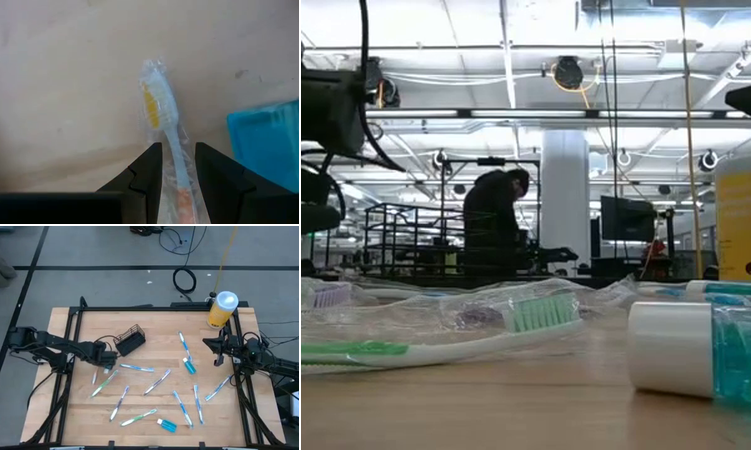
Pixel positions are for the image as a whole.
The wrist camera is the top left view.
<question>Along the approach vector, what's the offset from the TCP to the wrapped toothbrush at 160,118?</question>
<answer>around 7 mm</answer>
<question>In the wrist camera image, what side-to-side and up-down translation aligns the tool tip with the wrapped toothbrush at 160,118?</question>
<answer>left 9 mm; up 15 mm</answer>
